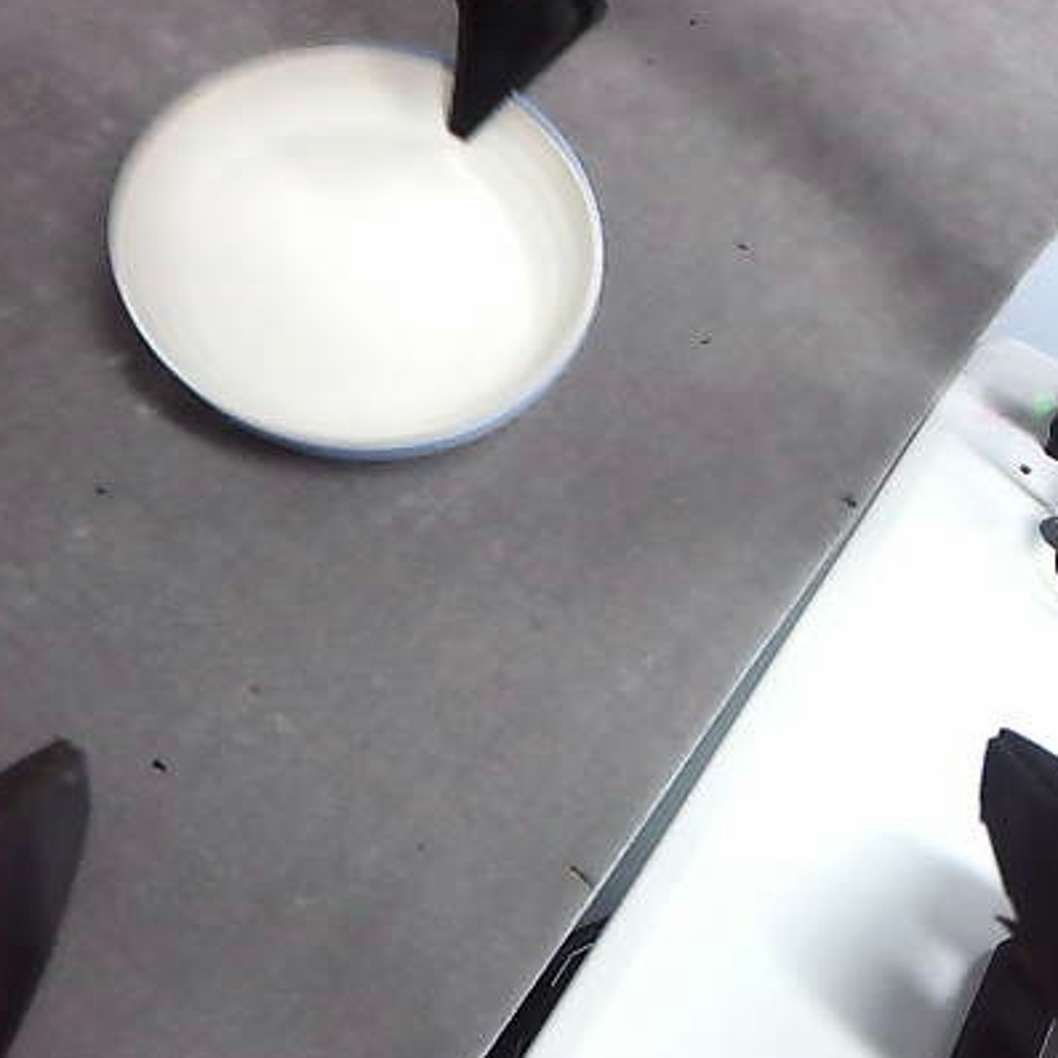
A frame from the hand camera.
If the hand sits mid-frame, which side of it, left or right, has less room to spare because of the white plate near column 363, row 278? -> Left.
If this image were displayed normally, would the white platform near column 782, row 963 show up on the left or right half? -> Right.
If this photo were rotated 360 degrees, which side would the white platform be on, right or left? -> Right.
